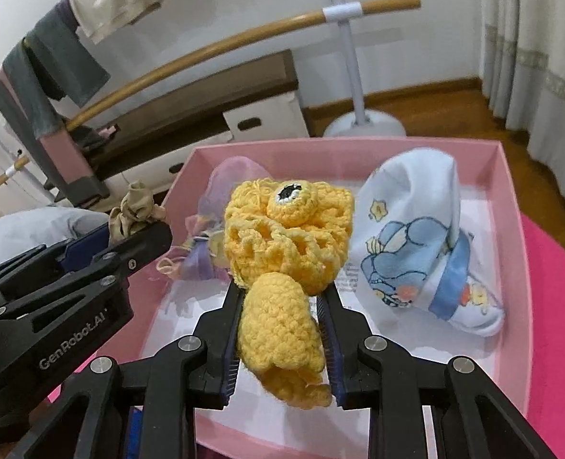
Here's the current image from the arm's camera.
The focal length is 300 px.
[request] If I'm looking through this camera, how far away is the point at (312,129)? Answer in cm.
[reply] 144
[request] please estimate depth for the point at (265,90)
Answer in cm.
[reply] 103
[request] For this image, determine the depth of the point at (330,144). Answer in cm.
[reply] 24
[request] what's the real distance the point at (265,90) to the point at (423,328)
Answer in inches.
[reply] 42
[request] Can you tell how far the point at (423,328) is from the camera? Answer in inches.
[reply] 7
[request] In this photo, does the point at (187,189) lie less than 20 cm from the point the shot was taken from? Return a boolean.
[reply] false
